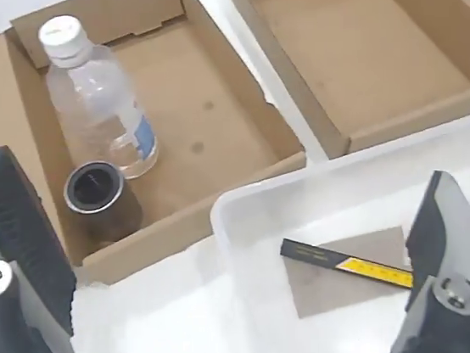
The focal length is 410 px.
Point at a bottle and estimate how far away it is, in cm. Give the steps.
Pixel: (103, 124)
Endpoints: (59, 113), (130, 82)
Apparent size = sqrt((130 - 59)**2 + (113 - 82)**2) = 77 px
True size ~ 6.3 cm
Depth = focal length * true size / apparent size = 410 * 6.3 / 77 = 33.5 cm
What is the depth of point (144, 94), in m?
0.486
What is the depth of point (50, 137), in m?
0.425
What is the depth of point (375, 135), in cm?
36.6
